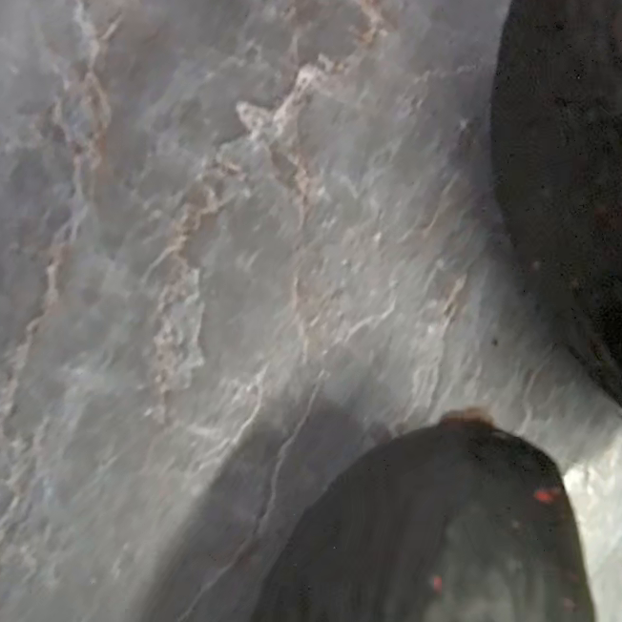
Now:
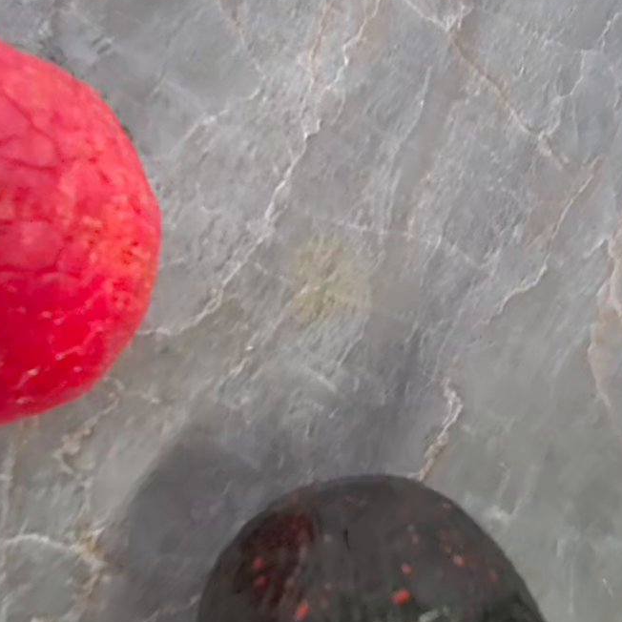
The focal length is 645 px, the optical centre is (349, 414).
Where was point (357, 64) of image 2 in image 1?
out of view
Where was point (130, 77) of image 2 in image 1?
out of view
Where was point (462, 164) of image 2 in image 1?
out of view
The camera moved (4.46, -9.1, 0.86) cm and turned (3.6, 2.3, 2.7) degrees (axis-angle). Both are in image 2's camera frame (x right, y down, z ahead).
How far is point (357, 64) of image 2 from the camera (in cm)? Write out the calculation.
Match in image 1: out of view, so can't triangulate
Depth by eye ≈ 15.3 cm
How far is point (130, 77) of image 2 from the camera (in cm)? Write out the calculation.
Match in image 1: out of view, so can't triangulate
Depth by eye ≈ 13.8 cm
